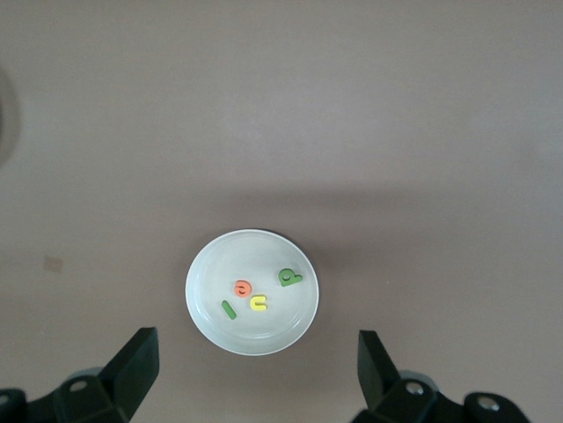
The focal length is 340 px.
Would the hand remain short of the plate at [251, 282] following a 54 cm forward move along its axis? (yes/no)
No.

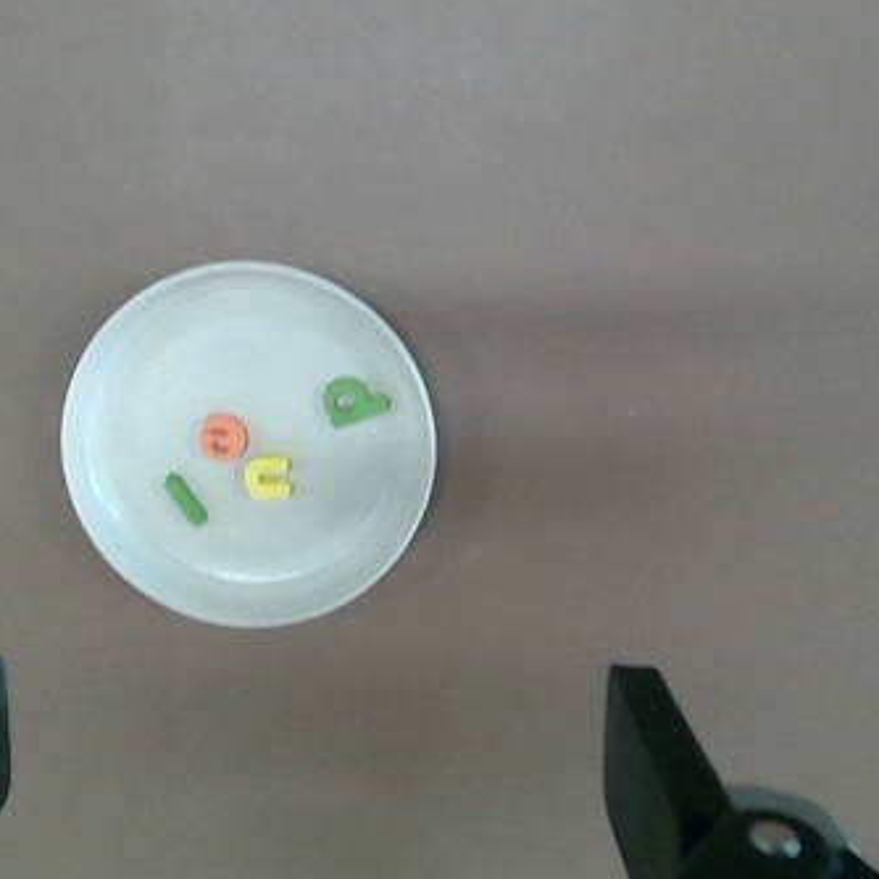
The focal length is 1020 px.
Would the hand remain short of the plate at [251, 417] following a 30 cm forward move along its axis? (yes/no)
Yes.

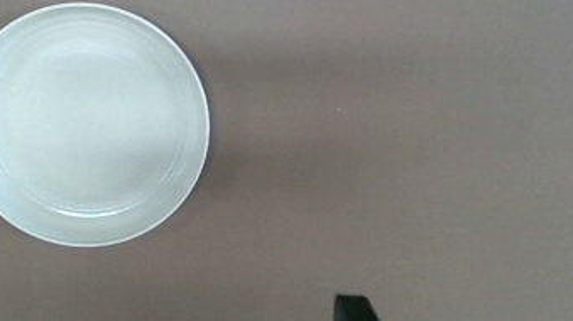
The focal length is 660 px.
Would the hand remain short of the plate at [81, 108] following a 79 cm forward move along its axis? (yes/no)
No.

